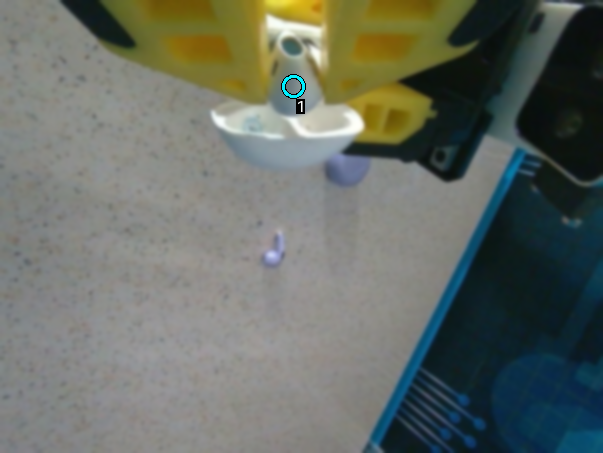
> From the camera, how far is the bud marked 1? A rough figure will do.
approximately 8cm
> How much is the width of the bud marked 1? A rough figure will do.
approximately 1cm
